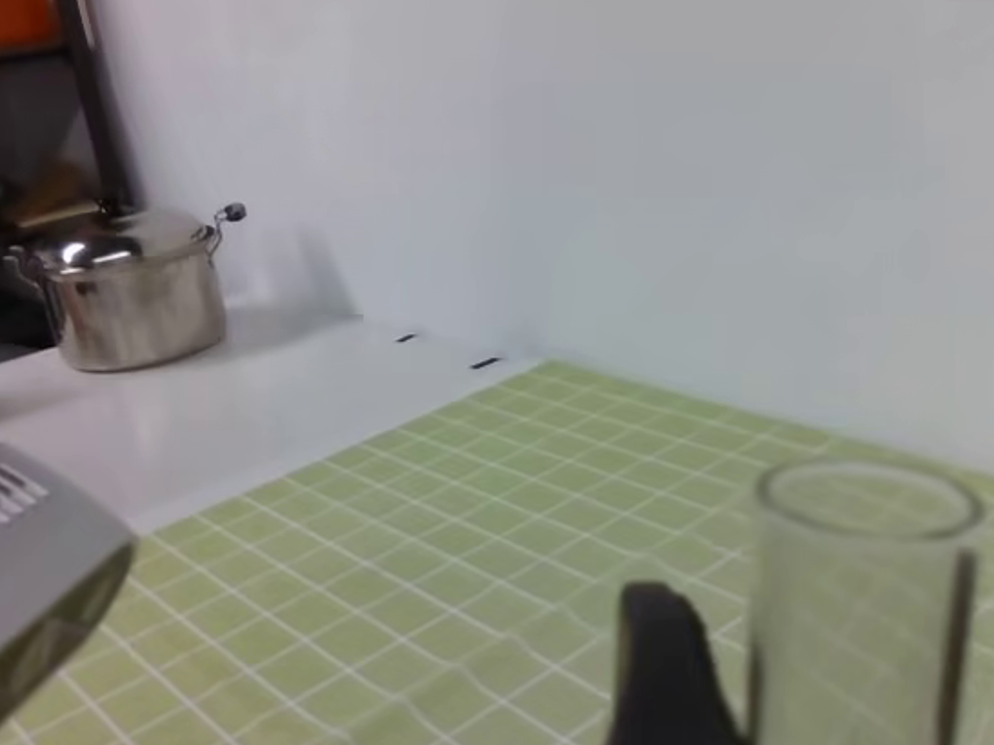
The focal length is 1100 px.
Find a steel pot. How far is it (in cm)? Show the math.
Position in the image: (126, 282)
Edges: (125, 215), (133, 368)
Span in pixels = sqrt((133 - 125)^2 + (368 - 215)^2) = 153 px
Actual span ≈ 18.7 cm
Distance from the camera = focal length * actual span / span in pixels = 1100 * 18.7 / 153 = 134.4 cm
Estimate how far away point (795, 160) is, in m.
0.802
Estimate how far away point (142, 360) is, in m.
1.294
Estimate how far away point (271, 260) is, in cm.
147.0
